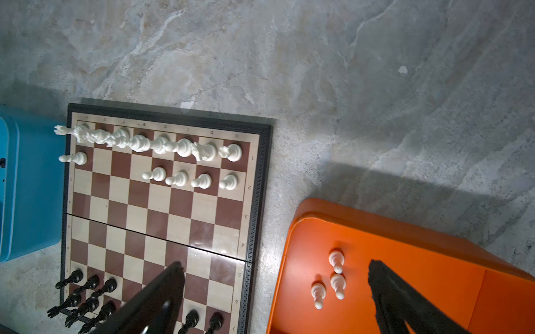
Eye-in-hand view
Would a rule saying the gripper must be to the left of the white pawn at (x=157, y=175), in the camera's view, be satisfied?
no
Taking the gripper as zero, is the white pawn's sideways error toward the camera's right or left?
left
